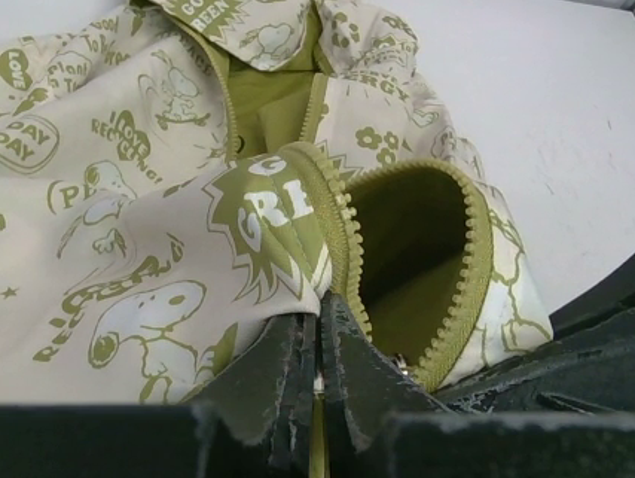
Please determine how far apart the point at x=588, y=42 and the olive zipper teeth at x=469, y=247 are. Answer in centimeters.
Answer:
65.2 cm.
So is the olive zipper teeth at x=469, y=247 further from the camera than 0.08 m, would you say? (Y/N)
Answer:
Y.
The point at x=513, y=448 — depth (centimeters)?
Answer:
3.2 cm.
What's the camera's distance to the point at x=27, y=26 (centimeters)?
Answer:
43.8 cm.
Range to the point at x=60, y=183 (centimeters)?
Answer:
30.9 cm.
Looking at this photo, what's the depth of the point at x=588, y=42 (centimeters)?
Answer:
69.0 cm.
